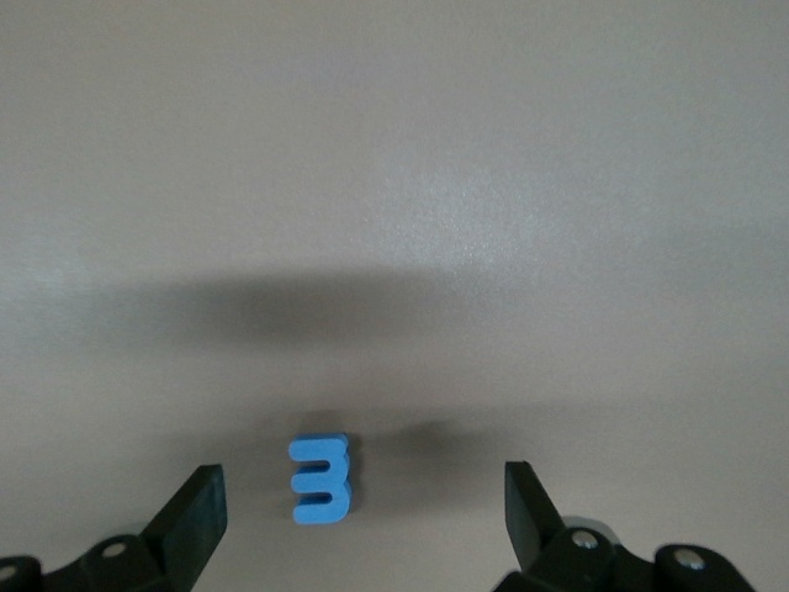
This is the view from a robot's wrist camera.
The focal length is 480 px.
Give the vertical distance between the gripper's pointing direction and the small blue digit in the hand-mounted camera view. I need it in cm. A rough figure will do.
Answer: That's 2 cm down, gripper frame.
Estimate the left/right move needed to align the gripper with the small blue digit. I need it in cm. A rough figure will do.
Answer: Approximately 2 cm to the left.
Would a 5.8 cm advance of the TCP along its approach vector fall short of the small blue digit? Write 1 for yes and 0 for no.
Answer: 0
